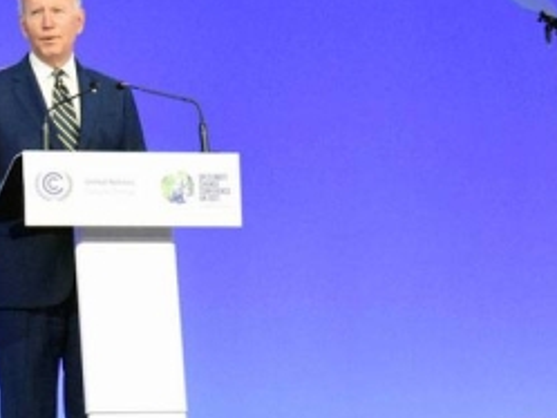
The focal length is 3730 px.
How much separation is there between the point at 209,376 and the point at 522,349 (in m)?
1.40

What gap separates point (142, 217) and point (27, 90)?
1312 mm

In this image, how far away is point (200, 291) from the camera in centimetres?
1296

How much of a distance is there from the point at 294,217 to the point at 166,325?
5.16 m

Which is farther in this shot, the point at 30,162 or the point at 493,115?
the point at 493,115

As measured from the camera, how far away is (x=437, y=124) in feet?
44.7

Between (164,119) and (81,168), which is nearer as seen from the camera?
(81,168)

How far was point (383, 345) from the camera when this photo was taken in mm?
13345

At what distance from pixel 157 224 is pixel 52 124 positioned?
1174 mm

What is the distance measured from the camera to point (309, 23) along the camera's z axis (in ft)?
43.7

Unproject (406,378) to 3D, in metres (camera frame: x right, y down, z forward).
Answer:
(0.46, 0.61, 13.39)

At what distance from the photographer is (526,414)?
13715 millimetres

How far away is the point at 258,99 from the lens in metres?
13.2

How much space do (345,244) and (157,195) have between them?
17.7 feet

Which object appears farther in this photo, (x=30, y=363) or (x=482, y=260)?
(x=482, y=260)

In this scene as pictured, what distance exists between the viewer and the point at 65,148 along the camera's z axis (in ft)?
29.3

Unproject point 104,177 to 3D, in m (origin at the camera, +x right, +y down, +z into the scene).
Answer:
(-0.37, -0.07, 7.83)

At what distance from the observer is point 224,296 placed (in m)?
13.0

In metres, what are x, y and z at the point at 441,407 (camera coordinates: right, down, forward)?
(0.59, 0.72, 13.46)

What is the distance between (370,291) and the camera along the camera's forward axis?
13.3 meters

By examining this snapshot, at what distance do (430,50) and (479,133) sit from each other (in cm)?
37
